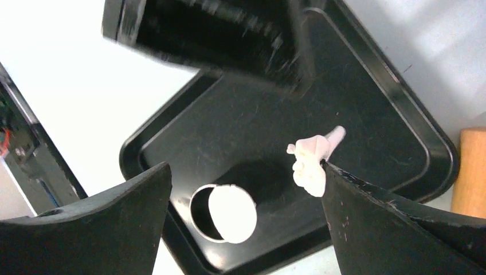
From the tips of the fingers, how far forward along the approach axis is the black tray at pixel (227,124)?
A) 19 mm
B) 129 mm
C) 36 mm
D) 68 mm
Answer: B
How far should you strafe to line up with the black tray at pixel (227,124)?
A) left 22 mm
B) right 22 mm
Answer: A
